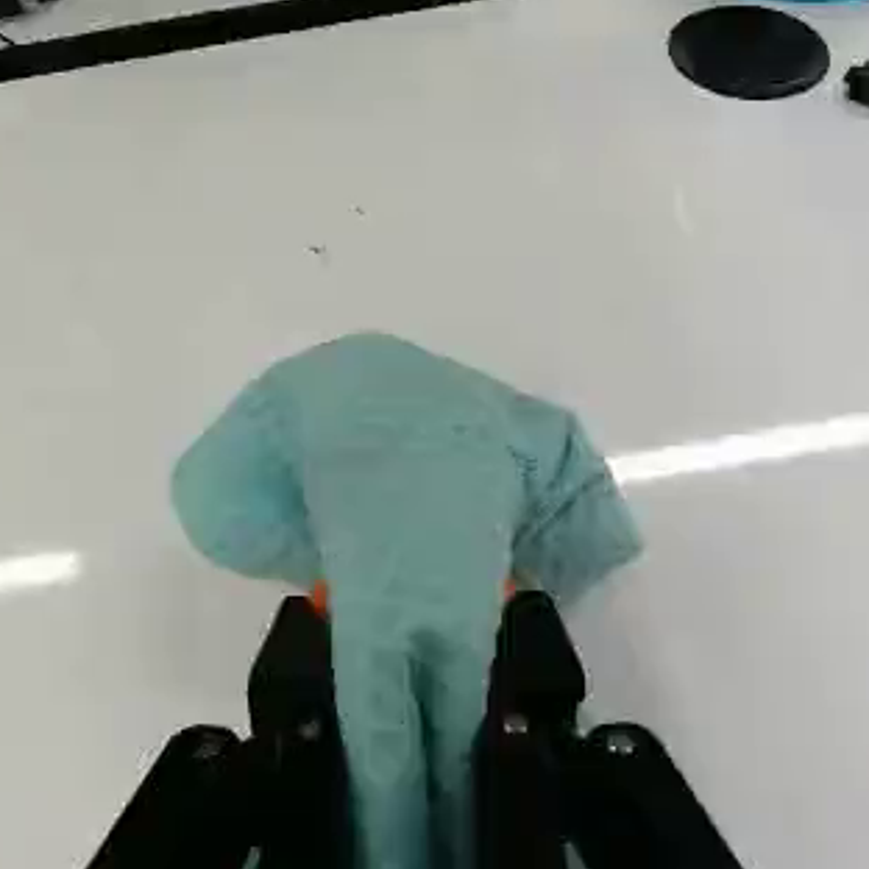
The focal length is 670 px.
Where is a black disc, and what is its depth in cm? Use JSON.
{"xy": [750, 51], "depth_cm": 37.9}
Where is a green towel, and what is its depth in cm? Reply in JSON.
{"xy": [410, 449], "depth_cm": 15.0}
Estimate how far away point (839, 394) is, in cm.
27.2
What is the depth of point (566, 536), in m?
0.196
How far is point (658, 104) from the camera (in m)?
0.365
